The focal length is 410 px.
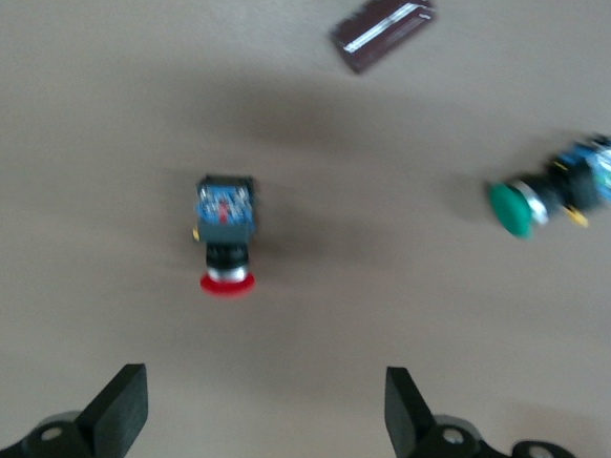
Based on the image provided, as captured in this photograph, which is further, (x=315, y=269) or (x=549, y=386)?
(x=549, y=386)

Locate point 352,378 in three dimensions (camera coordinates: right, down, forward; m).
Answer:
(0.039, 0.127, 0.346)

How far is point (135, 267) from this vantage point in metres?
0.304

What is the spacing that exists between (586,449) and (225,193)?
1.314 ft

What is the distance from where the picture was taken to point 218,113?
259mm

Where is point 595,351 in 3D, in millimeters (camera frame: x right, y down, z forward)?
(235, 99, 332)

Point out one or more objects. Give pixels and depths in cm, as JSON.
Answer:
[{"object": "green-capped button", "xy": [551, 193], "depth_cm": 25.4}]

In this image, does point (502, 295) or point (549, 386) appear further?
point (549, 386)

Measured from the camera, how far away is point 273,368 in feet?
1.122

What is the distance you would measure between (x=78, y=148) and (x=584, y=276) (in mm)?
373

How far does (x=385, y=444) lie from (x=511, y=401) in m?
0.118

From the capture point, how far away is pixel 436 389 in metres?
0.350

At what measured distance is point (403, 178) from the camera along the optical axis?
0.275 meters

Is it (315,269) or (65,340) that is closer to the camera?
(315,269)

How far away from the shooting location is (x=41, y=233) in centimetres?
29.4

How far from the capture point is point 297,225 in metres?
0.290

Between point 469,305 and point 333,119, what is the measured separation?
0.177m

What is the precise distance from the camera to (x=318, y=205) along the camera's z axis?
11.15 inches
